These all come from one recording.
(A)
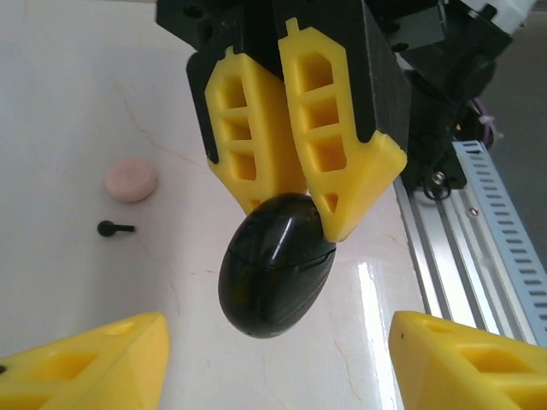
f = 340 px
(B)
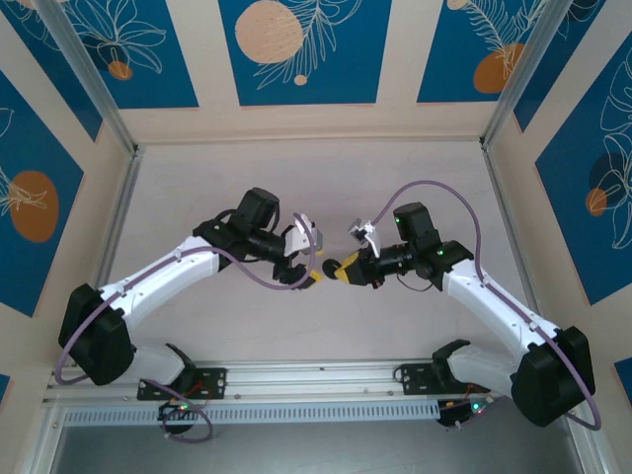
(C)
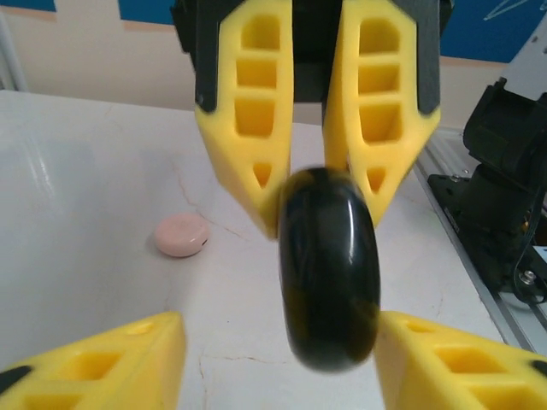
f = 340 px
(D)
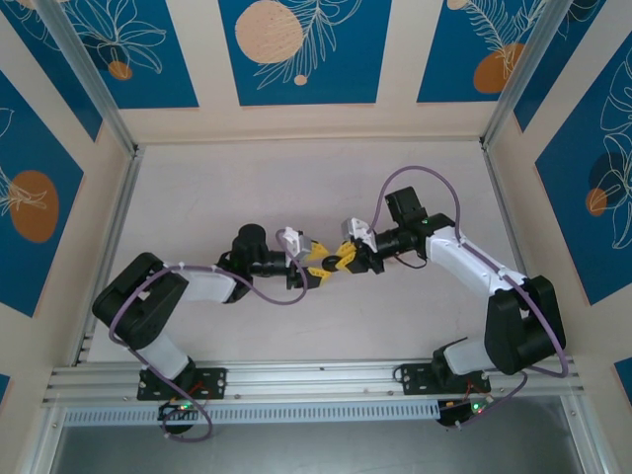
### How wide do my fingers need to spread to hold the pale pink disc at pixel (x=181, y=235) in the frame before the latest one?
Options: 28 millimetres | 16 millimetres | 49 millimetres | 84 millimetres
49 millimetres

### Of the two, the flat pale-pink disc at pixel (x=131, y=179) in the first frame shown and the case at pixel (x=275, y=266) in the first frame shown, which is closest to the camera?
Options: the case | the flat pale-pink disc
the case

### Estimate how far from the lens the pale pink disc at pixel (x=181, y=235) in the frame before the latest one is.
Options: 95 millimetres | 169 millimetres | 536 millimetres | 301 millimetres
301 millimetres

